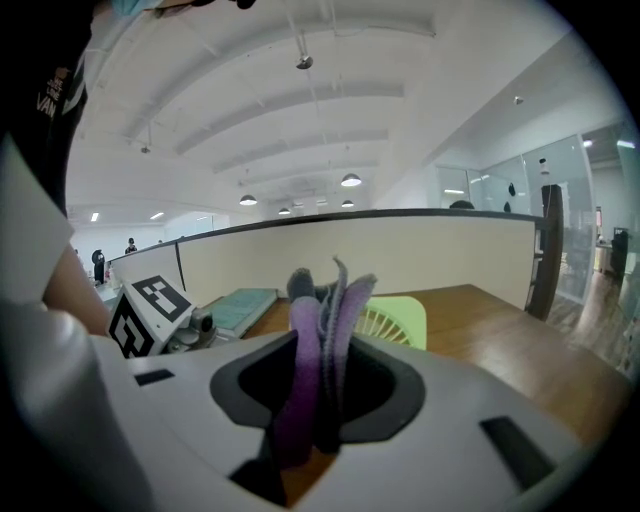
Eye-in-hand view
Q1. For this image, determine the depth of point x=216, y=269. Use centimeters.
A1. around 57.0 cm

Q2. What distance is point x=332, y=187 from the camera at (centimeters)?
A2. around 542.3 cm

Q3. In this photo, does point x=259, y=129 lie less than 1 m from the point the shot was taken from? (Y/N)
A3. N

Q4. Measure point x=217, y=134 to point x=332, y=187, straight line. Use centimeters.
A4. around 407.5 cm

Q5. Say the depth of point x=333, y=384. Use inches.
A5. around 3.0 in

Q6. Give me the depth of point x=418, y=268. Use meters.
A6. around 0.452 m

